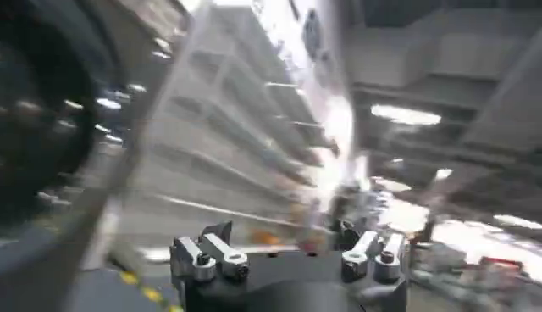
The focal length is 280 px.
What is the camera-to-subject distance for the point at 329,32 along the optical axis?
4156 millimetres

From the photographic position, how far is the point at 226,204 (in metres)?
2.590

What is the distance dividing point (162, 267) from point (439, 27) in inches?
183.96

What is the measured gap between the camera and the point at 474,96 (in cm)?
489.6

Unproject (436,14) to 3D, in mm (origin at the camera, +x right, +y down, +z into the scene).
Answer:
(2300, -2074, 3933)

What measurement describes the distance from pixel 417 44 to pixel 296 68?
238.5 centimetres

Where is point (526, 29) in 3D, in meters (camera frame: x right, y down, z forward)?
(3.198, -1.674, 3.535)

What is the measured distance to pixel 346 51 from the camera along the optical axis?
5.230m

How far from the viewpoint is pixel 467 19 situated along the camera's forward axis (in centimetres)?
377.5

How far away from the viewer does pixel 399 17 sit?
4289 mm

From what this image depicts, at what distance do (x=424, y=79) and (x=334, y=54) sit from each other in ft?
7.075

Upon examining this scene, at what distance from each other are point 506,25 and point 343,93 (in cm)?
258.0

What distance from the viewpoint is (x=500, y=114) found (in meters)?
4.501

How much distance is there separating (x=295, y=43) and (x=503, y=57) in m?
3.153

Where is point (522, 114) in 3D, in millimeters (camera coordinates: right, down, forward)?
(3808, -715, 4264)

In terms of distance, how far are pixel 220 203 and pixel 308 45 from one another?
2.316m

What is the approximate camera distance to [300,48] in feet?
11.020

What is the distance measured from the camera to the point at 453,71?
4648 millimetres
